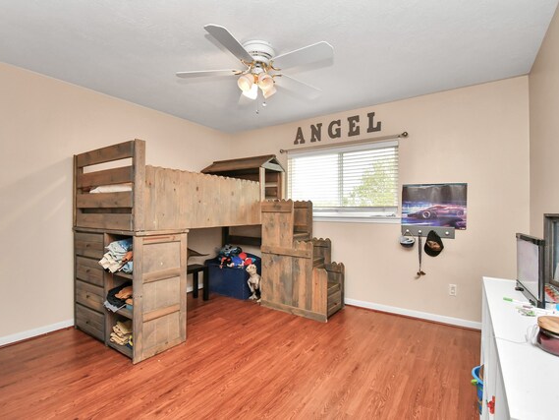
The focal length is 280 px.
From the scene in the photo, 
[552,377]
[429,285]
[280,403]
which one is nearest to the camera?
[552,377]

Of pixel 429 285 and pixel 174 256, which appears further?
pixel 429 285

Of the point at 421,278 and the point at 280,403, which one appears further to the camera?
the point at 421,278

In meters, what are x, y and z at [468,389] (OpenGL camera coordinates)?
(1.31, -1.24, -1.92)

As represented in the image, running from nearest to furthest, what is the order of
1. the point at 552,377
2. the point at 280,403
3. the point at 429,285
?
the point at 552,377 → the point at 280,403 → the point at 429,285

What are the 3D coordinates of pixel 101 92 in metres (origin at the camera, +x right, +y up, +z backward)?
(-1.98, 1.30, -3.13)

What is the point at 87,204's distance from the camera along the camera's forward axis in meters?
2.76

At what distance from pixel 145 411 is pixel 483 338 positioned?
86.3 inches

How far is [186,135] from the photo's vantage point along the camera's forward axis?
4100 millimetres

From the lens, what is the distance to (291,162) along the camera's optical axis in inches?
164

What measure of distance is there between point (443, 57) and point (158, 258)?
9.70 feet

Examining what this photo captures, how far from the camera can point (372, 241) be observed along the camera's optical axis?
3.44 metres

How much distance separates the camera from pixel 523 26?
1.91 metres

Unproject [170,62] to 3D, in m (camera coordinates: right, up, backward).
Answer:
(-0.95, 1.29, -2.45)

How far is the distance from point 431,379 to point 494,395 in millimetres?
1108

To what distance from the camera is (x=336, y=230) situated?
3.73 metres

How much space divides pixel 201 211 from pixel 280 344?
4.91ft

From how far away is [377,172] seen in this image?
136 inches

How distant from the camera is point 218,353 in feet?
7.94

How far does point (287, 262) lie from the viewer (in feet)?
11.1

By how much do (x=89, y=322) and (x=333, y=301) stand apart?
2.55 metres

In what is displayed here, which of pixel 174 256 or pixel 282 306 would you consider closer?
pixel 174 256

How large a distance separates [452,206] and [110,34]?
3.46m
